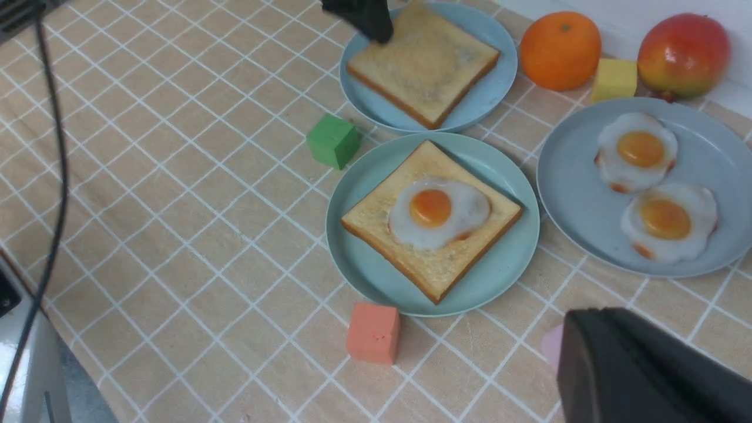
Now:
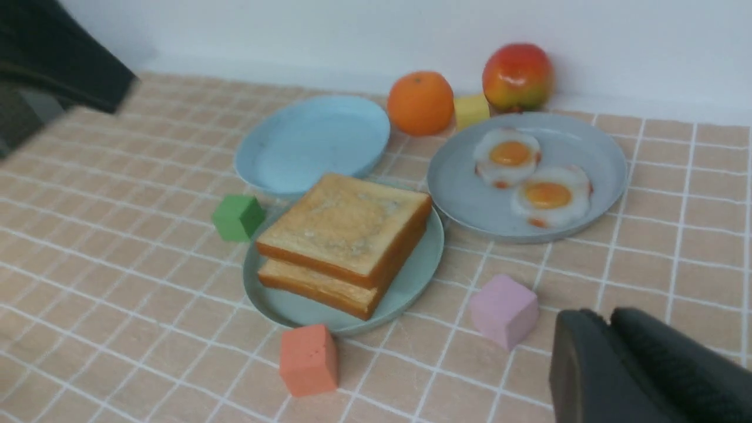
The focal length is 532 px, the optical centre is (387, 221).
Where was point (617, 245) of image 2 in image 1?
[717, 304]
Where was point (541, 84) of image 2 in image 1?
[709, 72]
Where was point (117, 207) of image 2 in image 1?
[214, 79]
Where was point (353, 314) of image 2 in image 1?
[424, 293]
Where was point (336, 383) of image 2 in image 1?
[393, 360]
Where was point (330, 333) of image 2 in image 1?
[399, 316]
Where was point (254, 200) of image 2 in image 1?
[351, 127]
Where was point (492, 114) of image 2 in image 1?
[638, 92]
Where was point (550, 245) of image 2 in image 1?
[646, 280]
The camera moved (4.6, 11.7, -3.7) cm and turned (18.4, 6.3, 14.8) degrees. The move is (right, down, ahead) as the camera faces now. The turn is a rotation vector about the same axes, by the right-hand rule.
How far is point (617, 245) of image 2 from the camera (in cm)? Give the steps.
Match in image 1: (717, 304)
Lens distortion: small
Without the rotation = (717, 304) rotated by (-18.4, -6.3, -14.8) degrees = (695, 395)
Parallax in y = 395 − 245 = 150 px
Pixels from centre = 395 − 221 = 174 px
Depth = (focal length × move down − pixels from centre × move ahead) ÷ parallax = (532 × 11.7 − 174 × (-3.7)) ÷ 150 = (6224.4 − (-643.8)) ÷ 150 = 6868.2 ÷ 150 = 45.8 cm
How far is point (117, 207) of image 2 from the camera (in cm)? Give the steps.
Match in image 1: (214, 79)
Lens distortion: small
Without the rotation = (214, 79) rotated by (-18.4, -6.3, -14.8) degrees = (141, 307)
Parallax in y = 307 − 207 = 100 px
Pixels from centre = 307 − 221 = 86 px
Depth = (focal length × move down − pixels from centre × move ahead) ÷ parallax = (532 × 11.7 − 86 × (-3.7)) ÷ 100 = (6224.4 − (-318.2)) ÷ 100 = 6542.6 ÷ 100 = 65.4 cm
